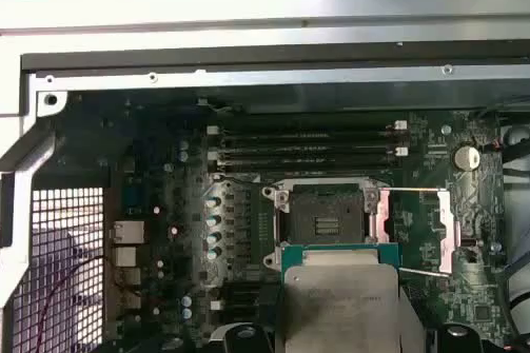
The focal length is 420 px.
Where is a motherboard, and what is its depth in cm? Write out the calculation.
Pixel: (230, 187)
Edges: (144, 227), (503, 227)
Span in pixels = 503 − 144 = 359 px
Physical span ≈ 28.1 cm
Depth = focal length × physical span ÷ span in pixels = 420 × 28.1 ÷ 359 = 32.9 cm
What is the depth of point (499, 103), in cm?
31.4
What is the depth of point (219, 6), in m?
0.376
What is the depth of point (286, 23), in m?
0.375
